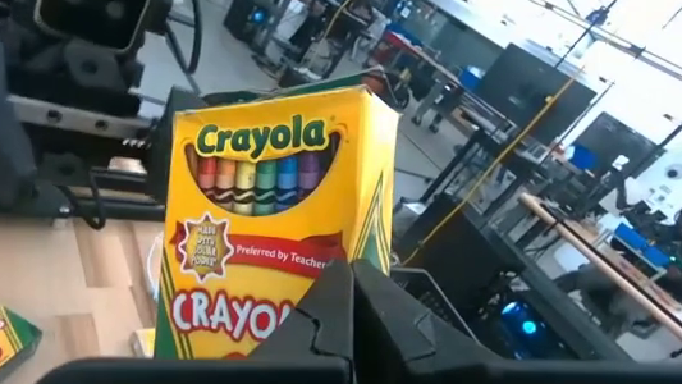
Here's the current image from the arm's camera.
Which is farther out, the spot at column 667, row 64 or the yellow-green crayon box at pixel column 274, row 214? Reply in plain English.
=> Comparing the yellow-green crayon box at pixel column 274, row 214 and the spot at column 667, row 64, the more distant object is the spot at column 667, row 64.
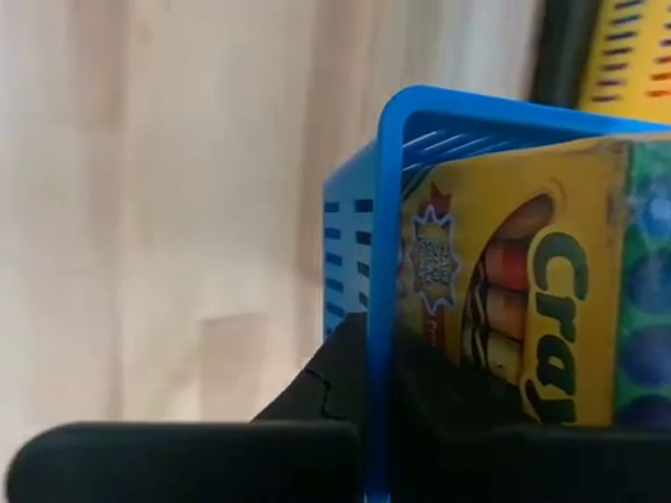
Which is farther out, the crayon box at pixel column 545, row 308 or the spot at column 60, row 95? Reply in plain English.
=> Comparing the spot at column 60, row 95 and the crayon box at pixel column 545, row 308, the more distant object is the spot at column 60, row 95.
